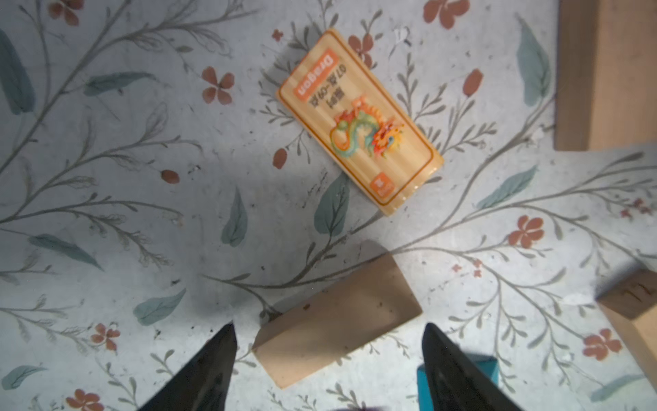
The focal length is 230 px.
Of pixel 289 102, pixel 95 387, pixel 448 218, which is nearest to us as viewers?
pixel 289 102

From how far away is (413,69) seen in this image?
0.092m

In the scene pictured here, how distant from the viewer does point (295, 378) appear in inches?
4.24

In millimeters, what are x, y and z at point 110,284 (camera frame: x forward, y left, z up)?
(114, 108, -36)

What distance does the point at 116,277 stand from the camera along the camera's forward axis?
113mm

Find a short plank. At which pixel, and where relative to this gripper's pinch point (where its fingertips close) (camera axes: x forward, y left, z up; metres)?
[338, 320], offset (0.007, -0.005, 0.004)

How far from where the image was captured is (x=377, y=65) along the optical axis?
9.2cm

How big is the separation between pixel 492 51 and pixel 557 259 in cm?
9.2

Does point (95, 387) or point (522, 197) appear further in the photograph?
point (95, 387)

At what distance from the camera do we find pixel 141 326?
119 mm

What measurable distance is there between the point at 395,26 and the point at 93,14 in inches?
4.58

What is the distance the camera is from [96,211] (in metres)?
0.106

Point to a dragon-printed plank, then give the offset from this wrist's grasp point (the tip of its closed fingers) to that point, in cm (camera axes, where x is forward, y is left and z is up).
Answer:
(358, 121), offset (-1.1, -1.2, 7.9)

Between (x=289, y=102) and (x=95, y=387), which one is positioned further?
(x=95, y=387)

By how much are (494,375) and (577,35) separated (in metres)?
0.141

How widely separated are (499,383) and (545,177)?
0.103 metres

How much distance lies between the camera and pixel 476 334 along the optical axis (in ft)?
0.383

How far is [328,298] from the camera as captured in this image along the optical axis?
104mm

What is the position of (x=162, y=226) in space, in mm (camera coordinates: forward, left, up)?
(107, 77, -9)
